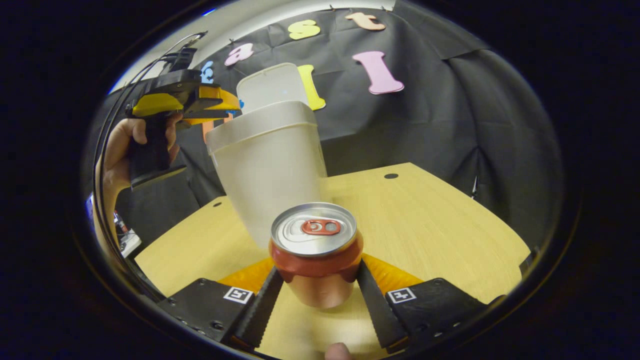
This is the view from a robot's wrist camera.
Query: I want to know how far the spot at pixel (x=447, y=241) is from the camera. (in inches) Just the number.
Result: 7.9
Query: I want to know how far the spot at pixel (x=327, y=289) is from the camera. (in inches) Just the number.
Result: 3.7
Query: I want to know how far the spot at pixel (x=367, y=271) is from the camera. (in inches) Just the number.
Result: 4.0
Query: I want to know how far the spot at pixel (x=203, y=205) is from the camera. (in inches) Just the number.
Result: 39.6
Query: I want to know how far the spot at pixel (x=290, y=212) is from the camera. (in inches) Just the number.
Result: 4.5
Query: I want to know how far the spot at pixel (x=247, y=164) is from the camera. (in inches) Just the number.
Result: 9.7
